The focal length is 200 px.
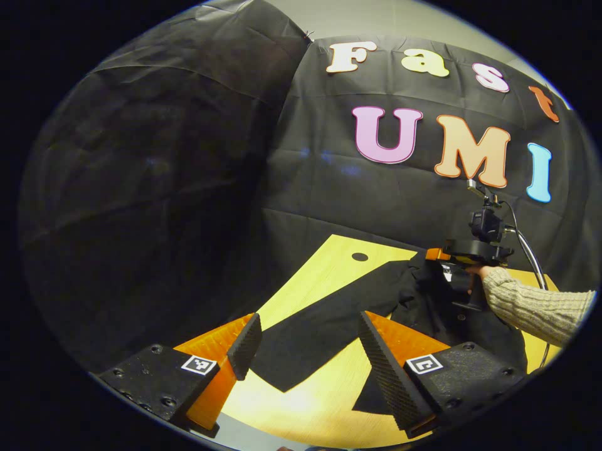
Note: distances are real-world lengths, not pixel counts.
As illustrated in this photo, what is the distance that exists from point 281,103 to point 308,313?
3.360 feet

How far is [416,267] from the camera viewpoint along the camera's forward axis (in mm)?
508

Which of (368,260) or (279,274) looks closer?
(368,260)

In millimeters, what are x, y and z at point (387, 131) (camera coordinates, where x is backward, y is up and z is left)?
(-714, 465, -368)

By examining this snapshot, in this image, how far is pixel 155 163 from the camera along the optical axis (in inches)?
14.41

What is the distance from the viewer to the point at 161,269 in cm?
45.0

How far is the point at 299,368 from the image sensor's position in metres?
0.217

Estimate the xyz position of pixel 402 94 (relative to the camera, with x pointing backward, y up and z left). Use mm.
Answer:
(-614, 677, -446)

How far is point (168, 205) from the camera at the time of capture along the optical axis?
1.465 ft

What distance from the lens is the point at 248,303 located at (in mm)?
960

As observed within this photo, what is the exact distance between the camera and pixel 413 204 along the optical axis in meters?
0.732

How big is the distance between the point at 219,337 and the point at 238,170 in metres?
0.723

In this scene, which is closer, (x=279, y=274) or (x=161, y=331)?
(x=161, y=331)

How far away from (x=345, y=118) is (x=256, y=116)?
0.406 m

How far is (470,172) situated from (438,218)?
0.892 feet

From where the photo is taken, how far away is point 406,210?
2.471 ft

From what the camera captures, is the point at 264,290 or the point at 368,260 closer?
the point at 368,260

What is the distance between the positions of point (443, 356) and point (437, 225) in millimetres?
819

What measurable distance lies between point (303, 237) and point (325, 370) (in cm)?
80.9

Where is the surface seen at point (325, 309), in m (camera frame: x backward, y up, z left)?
(-0.350, -0.183, -0.046)

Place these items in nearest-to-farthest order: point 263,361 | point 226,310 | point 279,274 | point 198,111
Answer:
point 263,361 < point 198,111 < point 226,310 < point 279,274

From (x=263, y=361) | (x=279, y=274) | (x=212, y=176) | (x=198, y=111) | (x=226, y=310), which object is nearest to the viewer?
(x=263, y=361)

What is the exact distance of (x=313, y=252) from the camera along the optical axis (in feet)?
3.301
